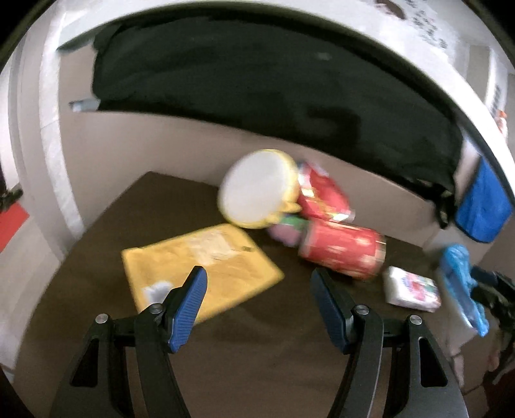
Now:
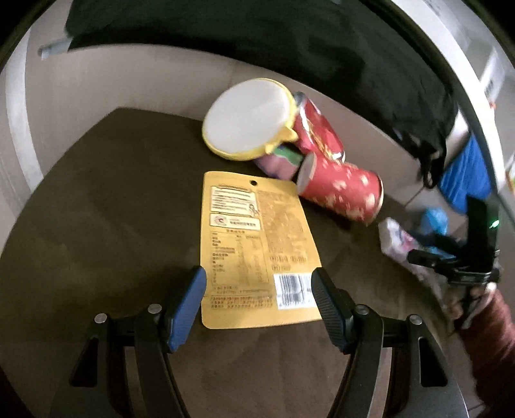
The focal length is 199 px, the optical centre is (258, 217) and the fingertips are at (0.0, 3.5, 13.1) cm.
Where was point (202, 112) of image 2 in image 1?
[219, 180]
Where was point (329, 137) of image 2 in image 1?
[334, 198]
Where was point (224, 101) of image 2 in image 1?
[235, 171]
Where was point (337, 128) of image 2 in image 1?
[344, 184]
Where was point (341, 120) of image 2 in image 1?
[347, 176]
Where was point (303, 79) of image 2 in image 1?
[306, 143]
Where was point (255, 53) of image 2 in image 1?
[259, 125]
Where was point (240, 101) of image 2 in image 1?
[248, 172]
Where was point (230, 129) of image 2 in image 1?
[241, 200]
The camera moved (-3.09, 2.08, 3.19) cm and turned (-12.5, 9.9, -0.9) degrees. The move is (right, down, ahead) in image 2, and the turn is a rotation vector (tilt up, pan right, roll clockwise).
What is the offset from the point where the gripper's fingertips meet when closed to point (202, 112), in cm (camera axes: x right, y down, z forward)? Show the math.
In image 1: (219, 180)
Lens distortion: too large to triangulate
Depth by eye ≈ 24.6 cm
Right of the camera ≈ -7.9 cm
Down from the camera ≈ -14.9 cm
Offset = (right, down, depth) - fingertips = (-7.9, -14.9, 24.6) - (0.0, 3.5, 13.1) = (-7.9, -18.4, 11.5) cm
Between the fingers? no
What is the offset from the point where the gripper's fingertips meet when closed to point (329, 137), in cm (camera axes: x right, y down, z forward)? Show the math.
In image 1: (334, 198)
Lens distortion: too large to triangulate
Depth by eye ≈ 22.7 cm
Right of the camera ≈ 9.1 cm
Down from the camera ≈ -10.2 cm
Offset = (right, down, depth) - fingertips = (9.1, -10.2, 22.7) - (0.0, 3.5, 13.1) = (9.1, -13.7, 9.6) cm
Between the fingers? no
